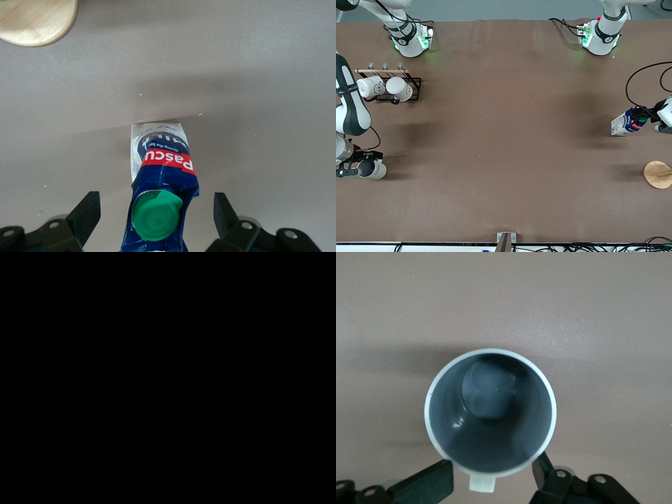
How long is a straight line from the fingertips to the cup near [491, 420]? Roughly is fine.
2 inches
